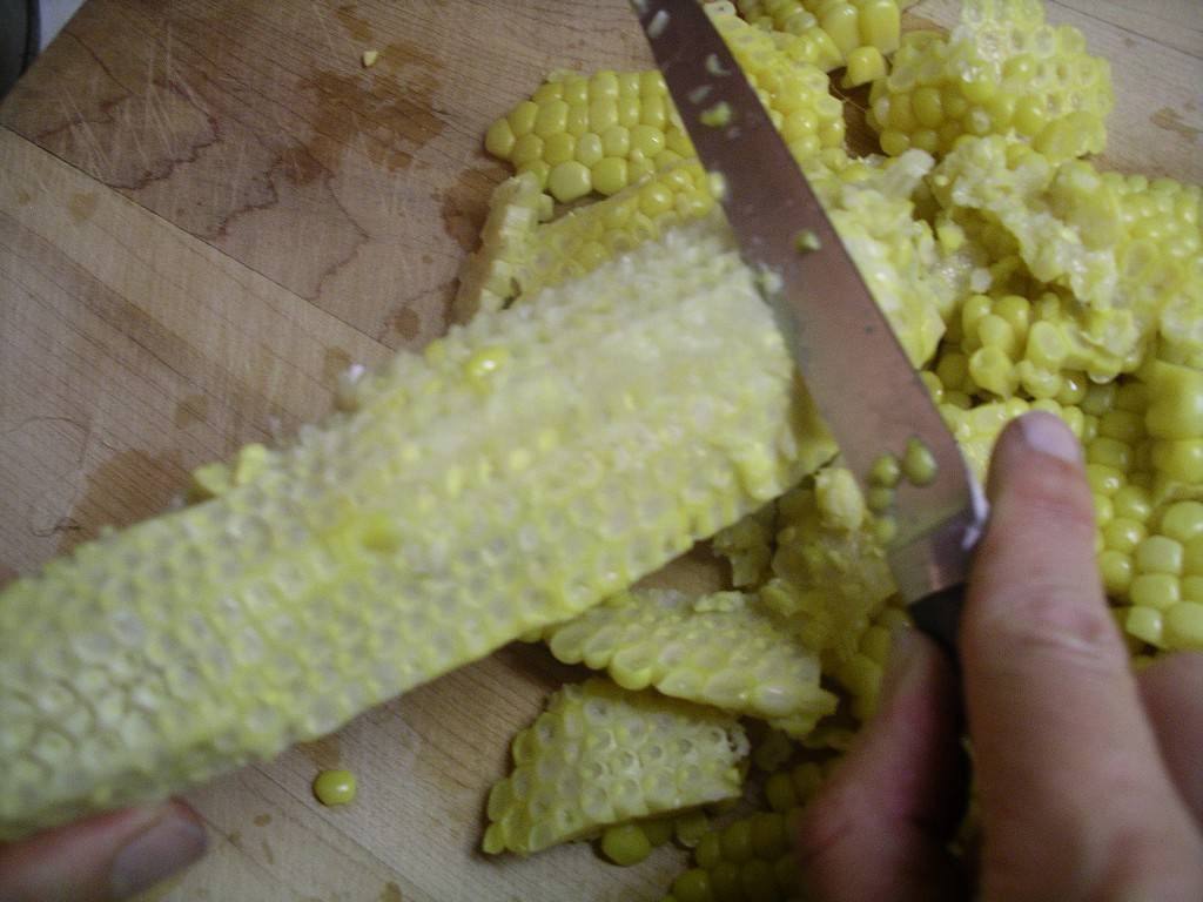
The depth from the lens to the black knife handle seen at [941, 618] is 26.7 centimetres.
